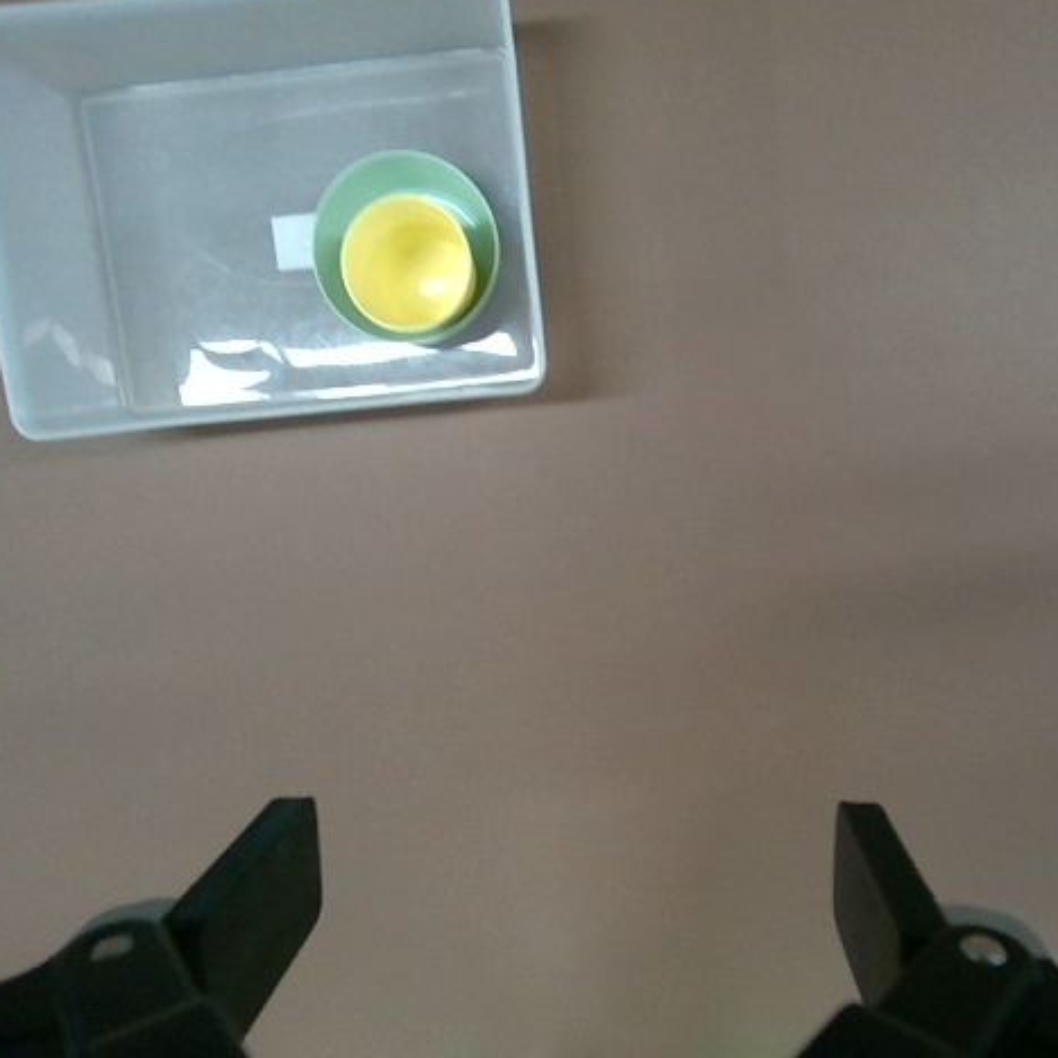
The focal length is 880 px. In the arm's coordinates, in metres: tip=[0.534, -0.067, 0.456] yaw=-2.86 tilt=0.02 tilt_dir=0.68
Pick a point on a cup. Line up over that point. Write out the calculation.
Cup: at (406, 266)
Where the gripper would land: (631, 550)
Gap right in the image ≈ -0.129 m
Gap up in the image ≈ 0.184 m
Image right, in the arm's axes = (cos(yaw), sin(yaw)) = (cos(-2.86), sin(-2.86)) = (-0.961, -0.278)
Image up, in the arm's axes = (-sin(yaw), cos(yaw)) = (0.278, -0.961)
Move = gap right × image right + gap up × image up = -0.129 × (-0.961, -0.278) + 0.184 × (0.278, -0.961) = (0.175, -0.141) m
New position = tip + move = (0.534, -0.067) + (0.175, -0.141) = (0.709, -0.208) m
Distance to move = √(0.175² + (-0.141)²) = 0.225 m
Lined up to begin with (within 0.02 m)? 0.225 ≥ 0.02, so no
